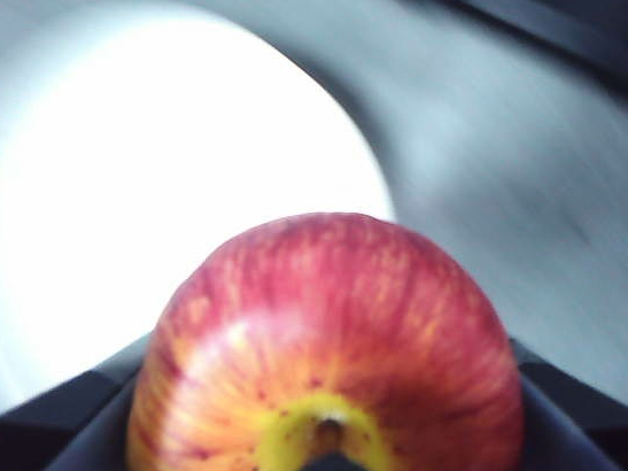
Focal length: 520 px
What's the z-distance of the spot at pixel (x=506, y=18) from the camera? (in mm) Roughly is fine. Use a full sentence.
From the lens, the spot at pixel (x=506, y=18) is about 220 millimeters away.
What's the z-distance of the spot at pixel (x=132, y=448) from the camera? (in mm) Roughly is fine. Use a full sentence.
From the lens, the spot at pixel (x=132, y=448) is about 82 millimeters away.
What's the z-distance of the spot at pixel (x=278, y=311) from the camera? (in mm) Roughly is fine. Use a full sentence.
From the lens, the spot at pixel (x=278, y=311) is about 73 millimeters away.
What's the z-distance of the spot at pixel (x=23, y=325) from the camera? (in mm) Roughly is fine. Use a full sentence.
From the lens, the spot at pixel (x=23, y=325) is about 252 millimeters away.
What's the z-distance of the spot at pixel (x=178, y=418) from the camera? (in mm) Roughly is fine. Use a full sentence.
From the lens, the spot at pixel (x=178, y=418) is about 75 millimeters away.
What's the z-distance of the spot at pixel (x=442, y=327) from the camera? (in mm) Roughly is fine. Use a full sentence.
From the lens, the spot at pixel (x=442, y=327) is about 74 millimeters away.
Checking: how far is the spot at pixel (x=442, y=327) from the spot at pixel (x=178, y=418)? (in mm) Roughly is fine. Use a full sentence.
The vector from the spot at pixel (x=442, y=327) to the spot at pixel (x=178, y=418) has a length of 40 millimeters.
